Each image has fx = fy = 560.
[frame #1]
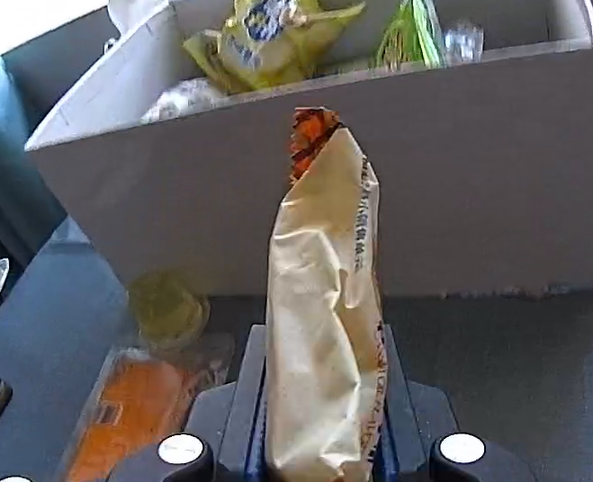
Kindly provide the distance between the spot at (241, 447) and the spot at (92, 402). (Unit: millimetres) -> 232
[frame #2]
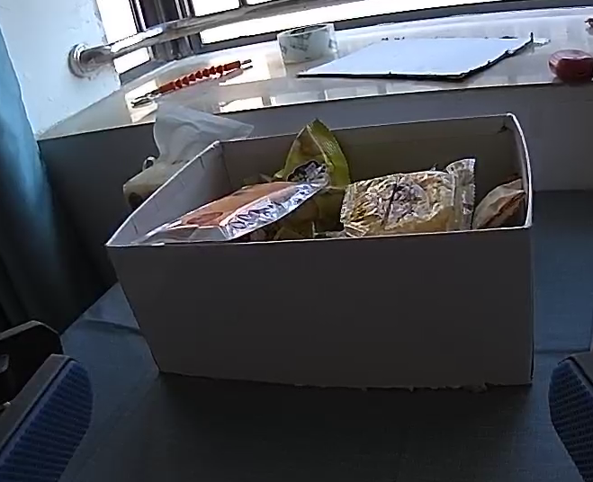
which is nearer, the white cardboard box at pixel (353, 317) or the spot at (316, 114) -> white cardboard box at pixel (353, 317)
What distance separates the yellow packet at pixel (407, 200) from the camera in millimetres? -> 370
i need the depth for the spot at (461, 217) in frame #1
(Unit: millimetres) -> 219
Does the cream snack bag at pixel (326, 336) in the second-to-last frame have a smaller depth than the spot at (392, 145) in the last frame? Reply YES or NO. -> YES
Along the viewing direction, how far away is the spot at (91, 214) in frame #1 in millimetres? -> 296
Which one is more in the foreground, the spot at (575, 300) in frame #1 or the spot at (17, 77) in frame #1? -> spot at (575, 300) in frame #1
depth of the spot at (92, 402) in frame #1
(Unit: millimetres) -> 279
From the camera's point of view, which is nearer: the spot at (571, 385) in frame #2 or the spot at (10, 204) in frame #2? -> spot at (571, 385) in frame #2
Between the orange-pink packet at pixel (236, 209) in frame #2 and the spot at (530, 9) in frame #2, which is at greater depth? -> spot at (530, 9) in frame #2
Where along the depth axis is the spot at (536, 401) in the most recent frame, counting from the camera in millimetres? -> 321
